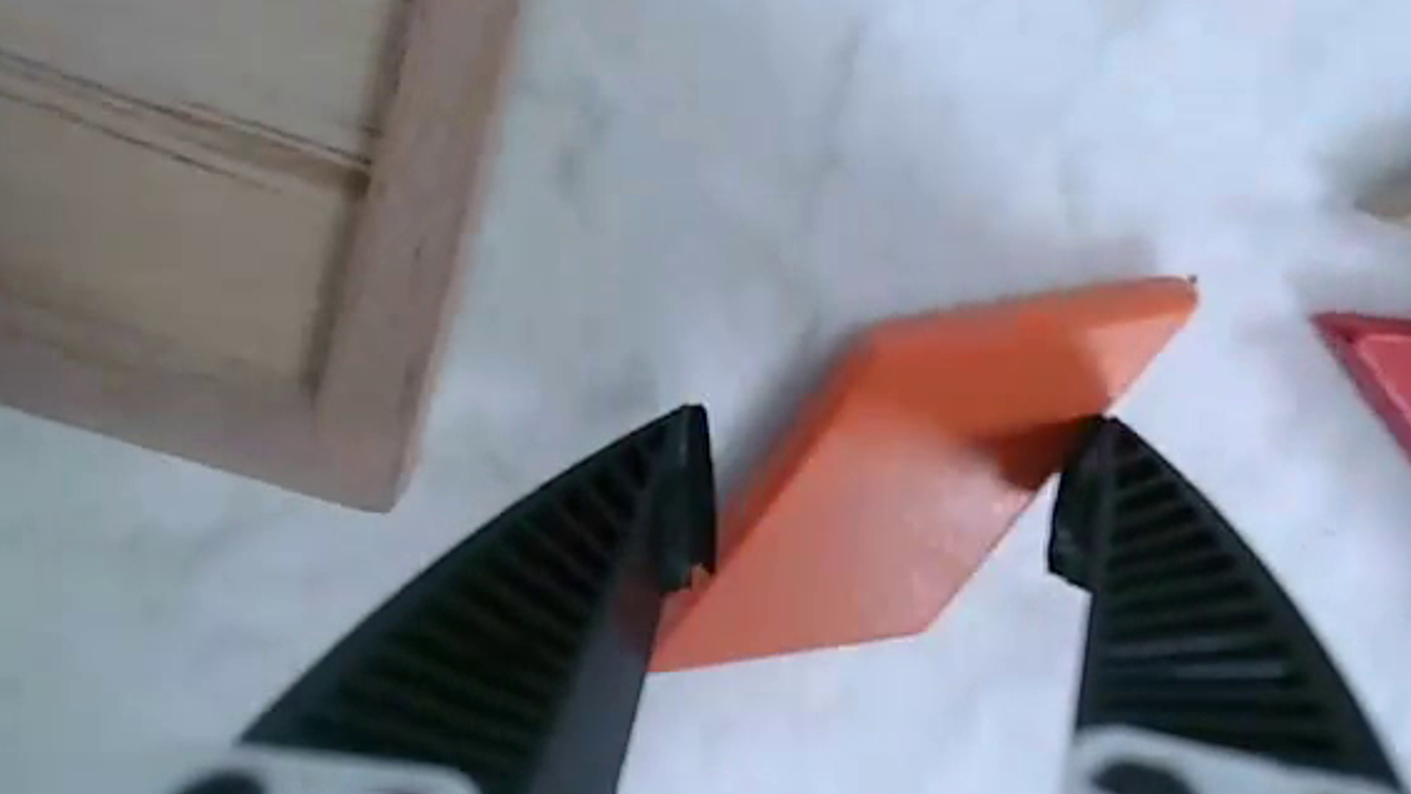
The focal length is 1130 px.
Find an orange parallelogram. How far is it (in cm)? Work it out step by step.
Location: (926, 511)
Opposite edges: (819, 388), (998, 539)
Size in the image = √((998 - 819)² + (539 - 388)²) = 234 px
Physical size ≈ 2.6 cm
Depth = focal length · physical size / size in the image = 1130 · 2.6 / 234 = 12.6 cm
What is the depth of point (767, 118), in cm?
11.9
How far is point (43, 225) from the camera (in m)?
0.120
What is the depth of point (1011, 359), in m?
0.118
